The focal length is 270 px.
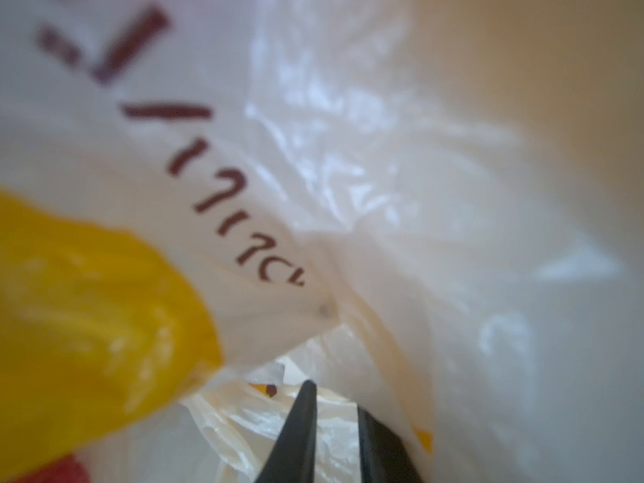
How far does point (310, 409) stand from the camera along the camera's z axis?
0.260ft

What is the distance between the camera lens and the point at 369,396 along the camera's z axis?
0.284ft

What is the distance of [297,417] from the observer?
0.249ft

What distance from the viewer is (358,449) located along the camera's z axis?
123 millimetres

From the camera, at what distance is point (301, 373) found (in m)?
0.12
